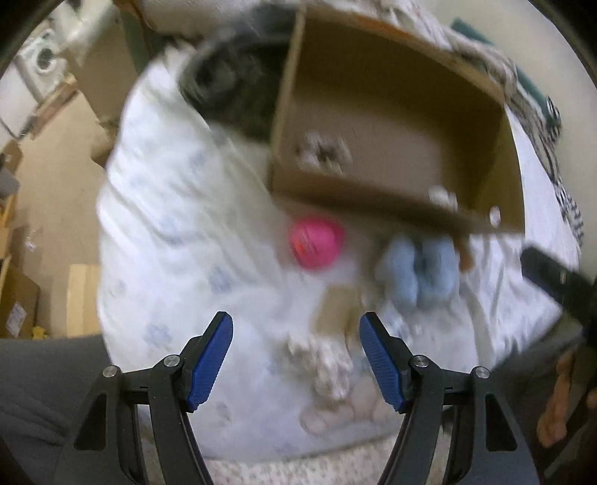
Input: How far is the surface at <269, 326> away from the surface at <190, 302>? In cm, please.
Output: 7.1 centimeters
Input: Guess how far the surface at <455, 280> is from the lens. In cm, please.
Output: 18.0 centimeters
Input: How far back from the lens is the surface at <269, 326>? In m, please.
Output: 0.184 meters
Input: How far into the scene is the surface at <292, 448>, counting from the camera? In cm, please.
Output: 15.7 centimeters
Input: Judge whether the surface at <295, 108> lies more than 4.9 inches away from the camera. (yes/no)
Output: Yes
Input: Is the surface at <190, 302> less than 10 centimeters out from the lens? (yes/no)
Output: No
